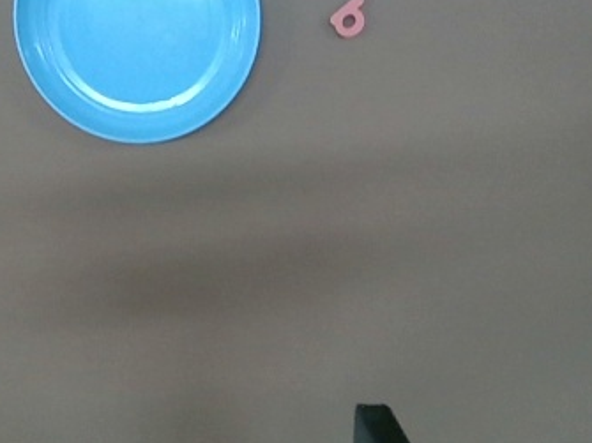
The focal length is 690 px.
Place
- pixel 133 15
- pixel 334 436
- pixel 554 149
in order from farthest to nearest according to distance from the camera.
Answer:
pixel 334 436 → pixel 554 149 → pixel 133 15

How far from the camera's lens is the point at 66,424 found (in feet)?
2.138

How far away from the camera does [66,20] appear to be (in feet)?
1.743

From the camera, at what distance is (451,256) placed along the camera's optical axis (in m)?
0.642

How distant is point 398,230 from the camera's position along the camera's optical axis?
2.063ft

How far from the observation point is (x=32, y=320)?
24.20 inches

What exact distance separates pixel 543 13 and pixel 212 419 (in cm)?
46.7

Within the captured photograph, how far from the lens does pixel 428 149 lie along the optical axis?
23.99 inches

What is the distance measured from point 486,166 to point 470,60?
0.094 meters

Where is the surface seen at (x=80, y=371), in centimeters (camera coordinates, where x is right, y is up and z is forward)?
(-20.3, -14.1, 63.6)

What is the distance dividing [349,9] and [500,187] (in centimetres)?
20.7

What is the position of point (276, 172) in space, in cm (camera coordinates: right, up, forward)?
(-1.8, 4.4, 59.9)

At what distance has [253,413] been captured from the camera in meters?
0.670

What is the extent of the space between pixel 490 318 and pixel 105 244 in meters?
0.358

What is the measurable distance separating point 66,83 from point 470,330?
1.400ft

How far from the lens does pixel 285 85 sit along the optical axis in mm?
577

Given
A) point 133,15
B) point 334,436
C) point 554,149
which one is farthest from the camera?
point 334,436

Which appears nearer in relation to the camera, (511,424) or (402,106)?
(402,106)

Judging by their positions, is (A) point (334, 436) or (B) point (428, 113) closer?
(B) point (428, 113)

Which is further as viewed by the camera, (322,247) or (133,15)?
(322,247)

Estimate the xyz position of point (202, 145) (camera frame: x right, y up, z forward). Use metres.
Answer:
(-0.081, 0.066, 0.584)

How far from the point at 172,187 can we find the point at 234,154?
62mm

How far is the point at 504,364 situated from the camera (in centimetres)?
68.2
